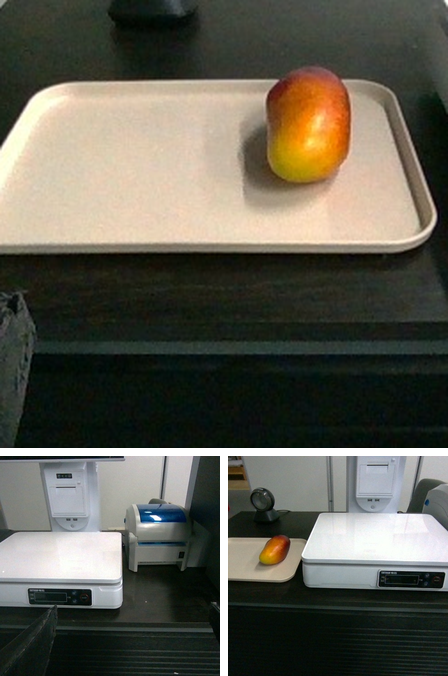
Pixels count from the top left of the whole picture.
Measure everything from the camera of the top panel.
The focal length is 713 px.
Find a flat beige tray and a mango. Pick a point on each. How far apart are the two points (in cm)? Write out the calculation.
Flat beige tray: pixel (128, 172), depth ≈ 51.1 cm
Mango: pixel (307, 124), depth ≈ 47.2 cm
Gap in the image plane ≈ 13.0 cm
Depth gap = 51.1 − 47.2 = 3.9 cm
Straight-line distance = √(gap in the image plane² + depth gap²) = √(13.0² + 3.9²) = 13.6 cm
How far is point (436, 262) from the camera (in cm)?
42.4
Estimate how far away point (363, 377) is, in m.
0.394
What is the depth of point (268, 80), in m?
0.611
